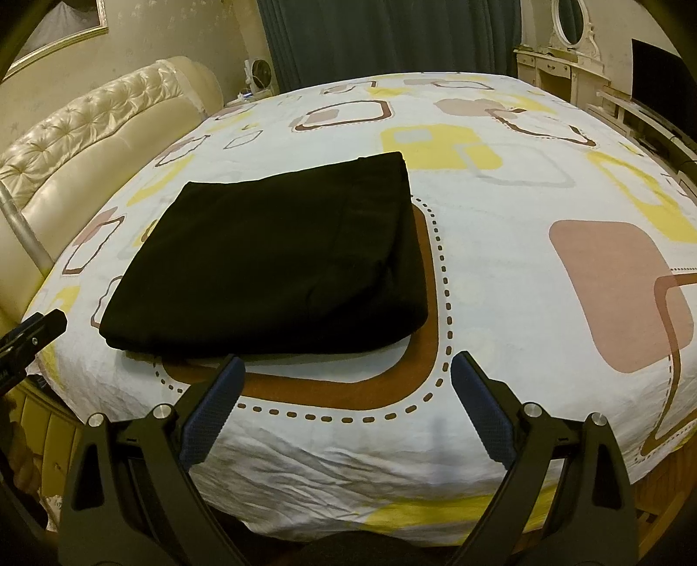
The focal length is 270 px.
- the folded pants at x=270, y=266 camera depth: 181 mm.
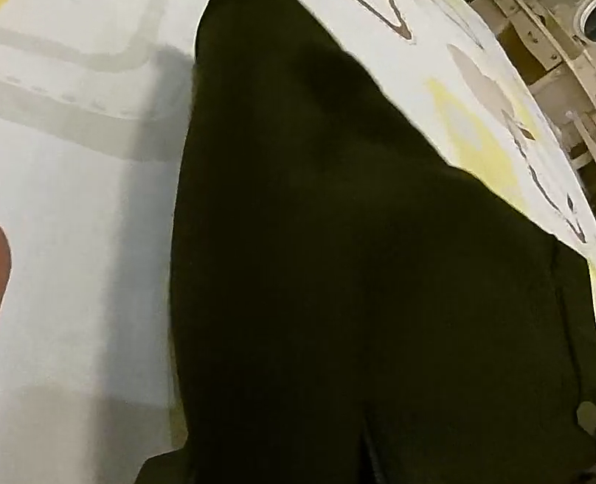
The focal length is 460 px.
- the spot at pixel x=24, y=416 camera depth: 100 mm.
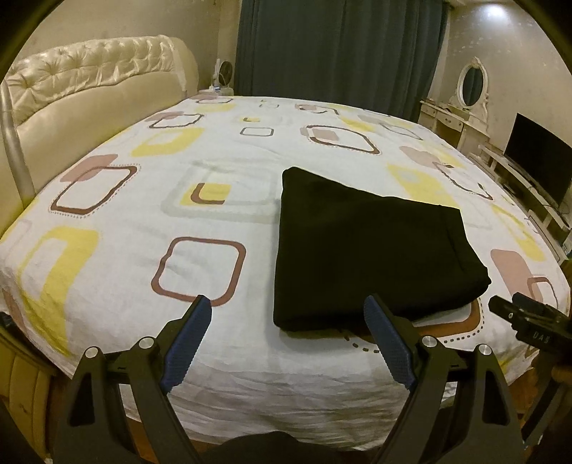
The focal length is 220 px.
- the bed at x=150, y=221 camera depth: 304 mm.
